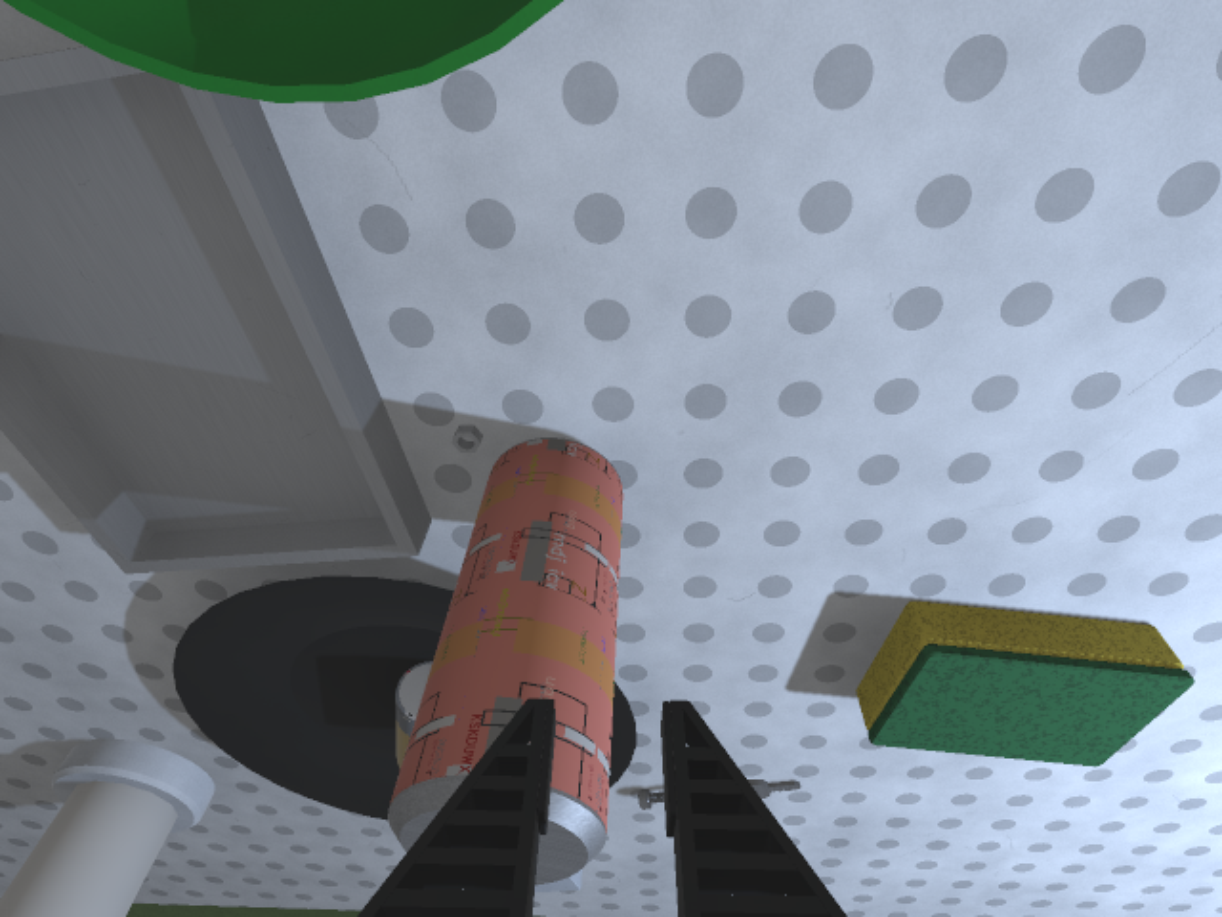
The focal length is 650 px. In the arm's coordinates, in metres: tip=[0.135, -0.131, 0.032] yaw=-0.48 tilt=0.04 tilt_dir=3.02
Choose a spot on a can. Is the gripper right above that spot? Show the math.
Can: at (527, 646)
Spot straight below the gripper: (626, 381)
Gap right in the image: about -0.022 m
Gap up in the image: about -0.023 m
Image right, in the arm's axes = (cos(yaw), sin(yaw)) = (cos(-0.48), sin(-0.48)) = (0.887, -0.462)
Image up, in the arm's axes = (-sin(yaw), cos(yaw)) = (0.462, 0.887)
Move = gap right * image right + gap up * image up = -0.022 * (0.887, -0.462) + (-0.023) * (0.462, 0.887) = (-0.030, -0.010) m
New position = tip + move = (0.135, -0.131) + (-0.030, -0.010) = (0.105, -0.141) m
Distance to move = sqrt((-0.030)^2 + (-0.010)^2) = 0.032 m
Lined up (within 0.02 m)? 0.032 >= 0.02, so no
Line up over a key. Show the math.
Key: at (772, 788)
Spot straight below the gripper: (626, 381)
Gap right in the image: about 0.098 m
Gap up in the image: about -0.283 m
Image right, in the arm's axes = (cos(yaw), sin(yaw)) = (cos(-0.48), sin(-0.48)) = (0.887, -0.462)
Image up, in the arm's axes = (-sin(yaw), cos(yaw)) = (0.462, 0.887)
Move = gap right * image right + gap up * image up = 0.098 * (0.887, -0.462) + (-0.283) * (0.462, 0.887) = (-0.044, -0.296) m
New position = tip + move = (0.135, -0.131) + (-0.044, -0.296) = (0.091, -0.427) m
Distance to move = sqrt((-0.044)^2 + (-0.296)^2) = 0.299 m
Lined up already (within 0.02 m)? 0.299 >= 0.02, so no
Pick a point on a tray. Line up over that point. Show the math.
Tray: at (182, 331)
Spot straight below the gripper: (626, 381)
Gap right in the image: about -0.151 m
Gap up in the image: about 0.015 m
Image right, in the arm's axes = (cos(yaw), sin(yaw)) = (cos(-0.48), sin(-0.48)) = (0.887, -0.462)
Image up, in the arm's axes = (-sin(yaw), cos(yaw)) = (0.462, 0.887)
Move = gap right * image right + gap up * image up = -0.151 * (0.887, -0.462) + 0.015 * (0.462, 0.887) = (-0.127, 0.083) m
New position = tip + move = (0.135, -0.131) + (-0.127, 0.083) = (0.008, -0.048) m
Distance to move = sqrt((-0.127)^2 + 0.083^2) = 0.152 m
Lined up already (within 0.02 m)? 0.152 >= 0.02, so no
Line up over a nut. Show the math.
Nut: at (464, 444)
Spot straight below the gripper: (626, 381)
Gap right in the image: about -0.060 m
Gap up in the image: about -0.029 m
Image right, in the arm's axes = (cos(yaw), sin(yaw)) = (cos(-0.48), sin(-0.48)) = (0.887, -0.462)
Image up, in the arm's axes = (-sin(yaw), cos(yaw)) = (0.462, 0.887)
Move = gap right * image right + gap up * image up = -0.060 * (0.887, -0.462) + (-0.029) * (0.462, 0.887) = (-0.067, 0.002) m
New position = tip + move = (0.135, -0.131) + (-0.067, 0.002) = (0.068, -0.129) m
Distance to move = sqrt((-0.067)^2 + 0.002^2) = 0.067 m
Lined up already (within 0.02 m)? 0.067 >= 0.02, so no
